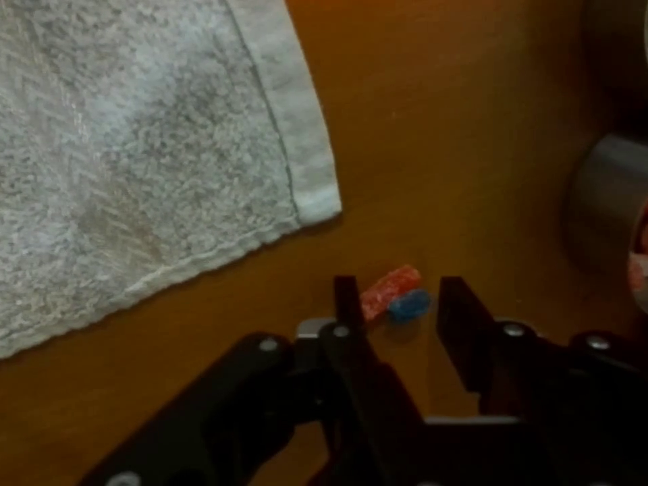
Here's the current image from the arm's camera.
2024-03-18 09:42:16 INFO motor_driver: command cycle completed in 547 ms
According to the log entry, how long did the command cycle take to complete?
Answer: The command cycle took 547 ms to complete.
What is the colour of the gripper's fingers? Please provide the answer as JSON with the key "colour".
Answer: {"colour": "black"}
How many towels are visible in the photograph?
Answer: There is one towel visible in the photograph.
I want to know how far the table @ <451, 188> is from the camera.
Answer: 17.0 centimetres
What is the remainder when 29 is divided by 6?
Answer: The remainder when 29 is divided by 6 is 5.
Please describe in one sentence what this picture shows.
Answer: The picture shows a dark robotic gripper positioned around a small red piece and a small blue piece on a brown wooden surface, with a light-coloured towel to the upper left and metallic containers at the right edge.
